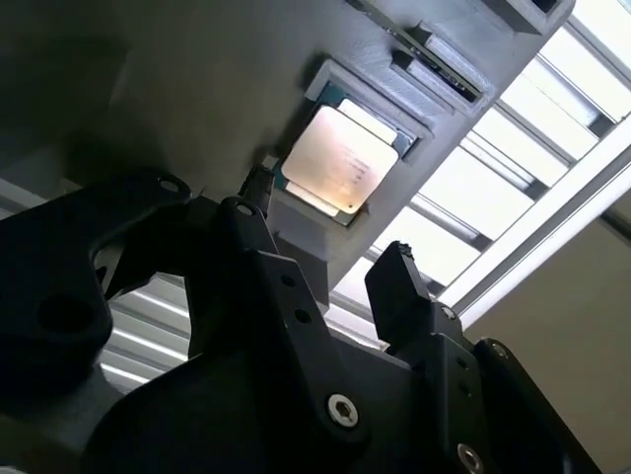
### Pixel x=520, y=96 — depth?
Looks like 18.0 centimetres.

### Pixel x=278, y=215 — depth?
Looks like 20.3 centimetres.

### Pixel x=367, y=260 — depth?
Looks like 22.8 centimetres.

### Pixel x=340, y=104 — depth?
Looks like 16.2 centimetres.

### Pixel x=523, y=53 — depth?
Looks like 16.2 centimetres.

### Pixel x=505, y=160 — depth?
Looks like 19.7 centimetres.

